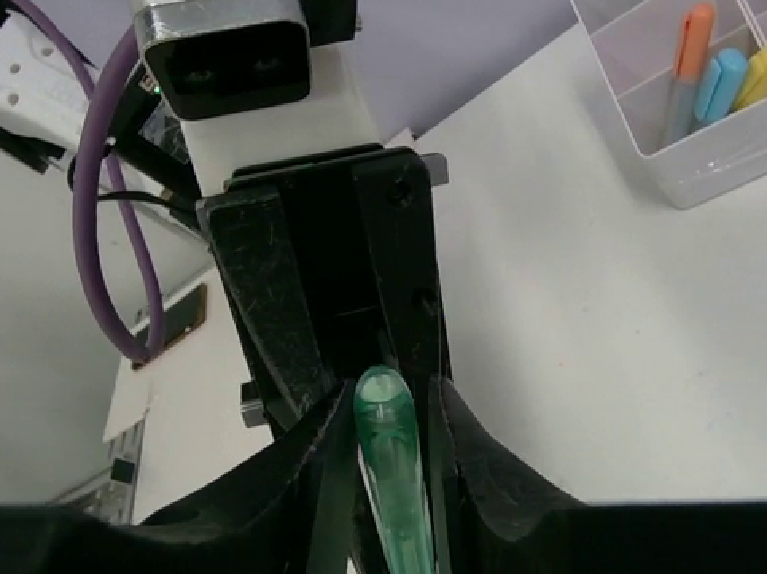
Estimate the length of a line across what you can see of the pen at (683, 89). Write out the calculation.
True size ≈ 9.1 cm
Edge pixels: (672, 142), (702, 4)
Size in the image = √((702 − 672)² + (142 − 4)²) = 141 px
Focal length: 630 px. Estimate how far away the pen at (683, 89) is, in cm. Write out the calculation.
Depth = focal length × true size / size in the image = 630 × 9.1 / 141 = 40.7 cm
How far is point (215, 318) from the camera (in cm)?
86.4
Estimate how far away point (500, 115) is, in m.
0.675
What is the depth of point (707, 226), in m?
0.460
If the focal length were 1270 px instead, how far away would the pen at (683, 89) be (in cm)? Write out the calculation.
Depth = focal length × true size / size in the image = 1270 × 9.1 / 141 = 82.0 cm
